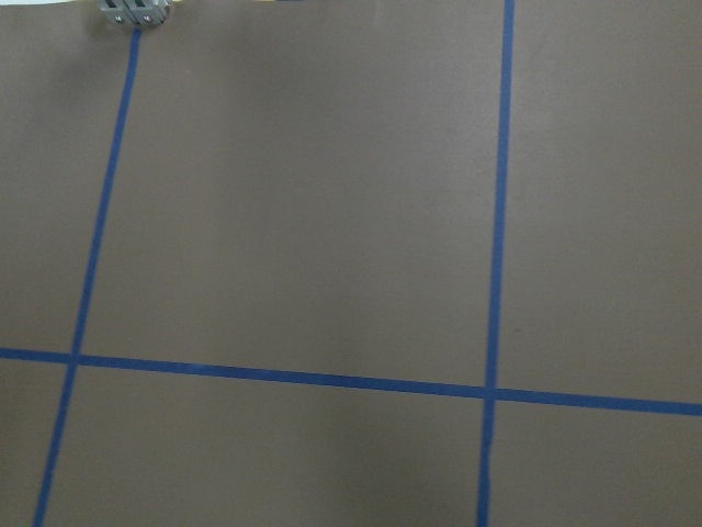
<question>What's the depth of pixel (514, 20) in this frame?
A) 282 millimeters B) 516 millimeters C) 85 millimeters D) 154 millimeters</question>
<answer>B</answer>
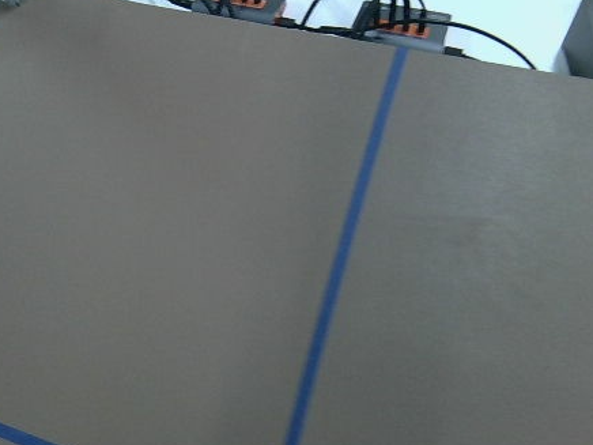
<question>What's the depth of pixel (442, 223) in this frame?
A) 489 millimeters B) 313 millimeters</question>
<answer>A</answer>
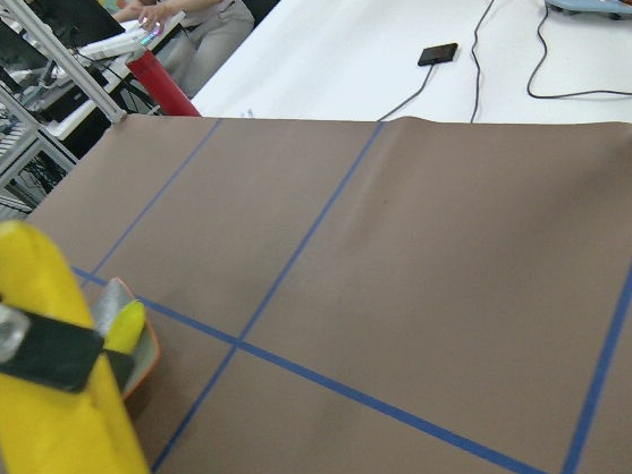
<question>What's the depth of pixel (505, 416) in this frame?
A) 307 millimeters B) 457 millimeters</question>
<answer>B</answer>
